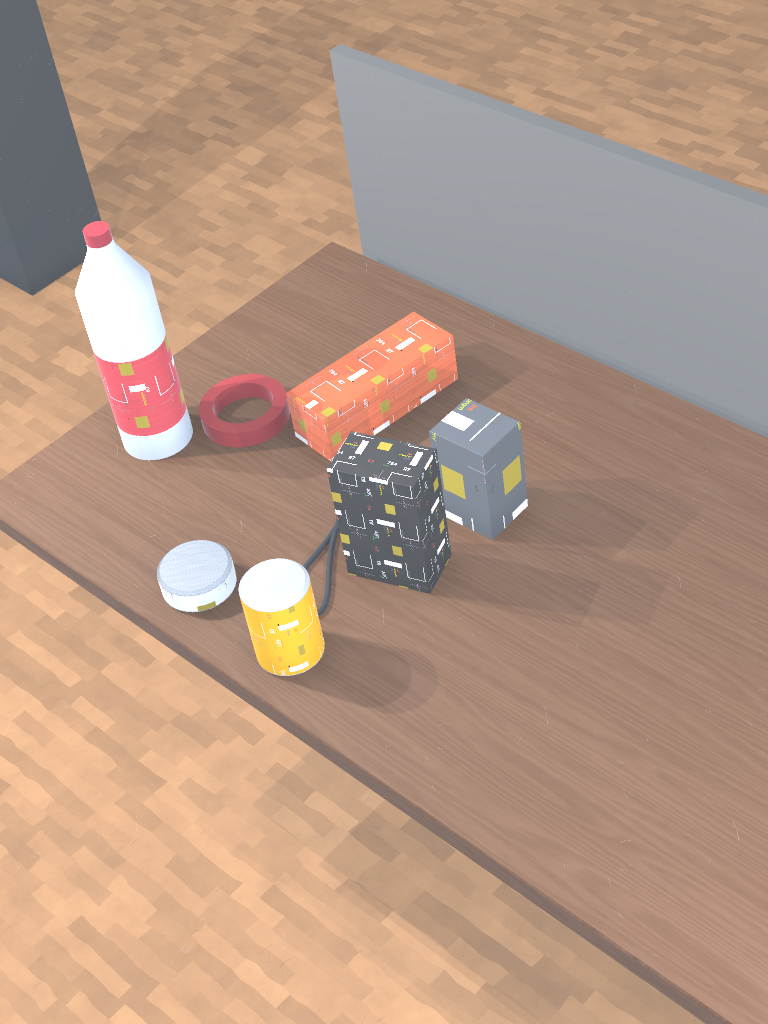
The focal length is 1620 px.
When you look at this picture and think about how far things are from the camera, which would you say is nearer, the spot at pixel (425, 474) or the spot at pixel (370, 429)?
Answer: It looks like the spot at pixel (425, 474) is nearer.
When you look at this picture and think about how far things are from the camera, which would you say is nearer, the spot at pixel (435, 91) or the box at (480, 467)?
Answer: It looks like the box at (480, 467) is nearer.
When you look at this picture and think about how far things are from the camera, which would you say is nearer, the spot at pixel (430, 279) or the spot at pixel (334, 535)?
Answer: It looks like the spot at pixel (334, 535) is nearer.
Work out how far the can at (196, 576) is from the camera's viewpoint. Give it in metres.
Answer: 1.78 meters, roughly.
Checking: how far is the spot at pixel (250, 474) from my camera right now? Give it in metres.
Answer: About 1.94 meters.
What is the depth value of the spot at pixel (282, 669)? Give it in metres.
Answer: Somewhere near 1.70 meters.
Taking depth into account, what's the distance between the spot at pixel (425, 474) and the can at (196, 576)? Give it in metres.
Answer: roughly 0.29 meters
